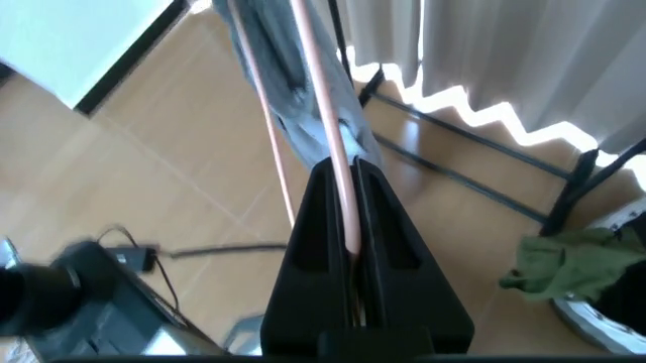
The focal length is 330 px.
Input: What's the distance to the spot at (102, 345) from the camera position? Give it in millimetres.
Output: 407 mm
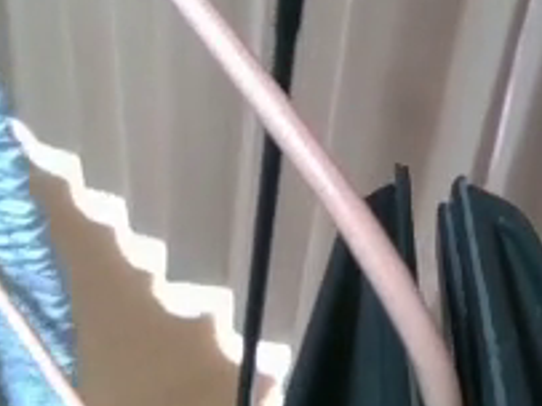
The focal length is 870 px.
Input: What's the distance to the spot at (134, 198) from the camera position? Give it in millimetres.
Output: 1510 mm
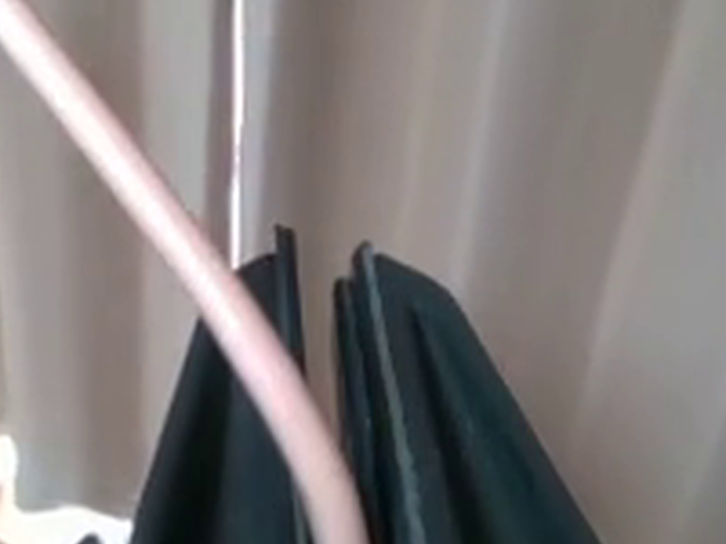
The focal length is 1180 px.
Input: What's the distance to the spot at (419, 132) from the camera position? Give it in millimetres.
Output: 777 mm
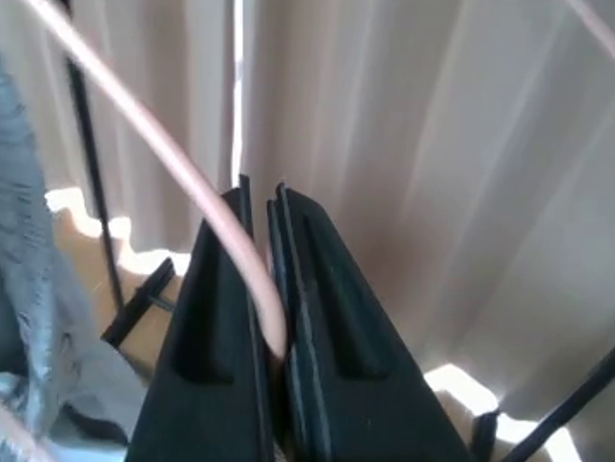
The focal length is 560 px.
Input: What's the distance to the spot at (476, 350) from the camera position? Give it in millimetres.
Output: 1076 mm
